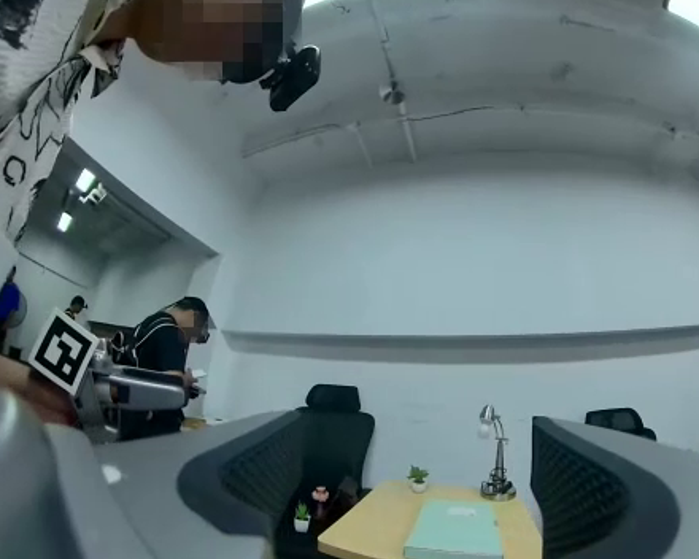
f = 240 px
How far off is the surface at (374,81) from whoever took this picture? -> 5.3 ft
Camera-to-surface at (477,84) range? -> 4.6 ft
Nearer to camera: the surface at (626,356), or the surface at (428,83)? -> the surface at (626,356)
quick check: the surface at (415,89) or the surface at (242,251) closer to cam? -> the surface at (415,89)
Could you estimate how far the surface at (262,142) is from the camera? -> 7.5 ft
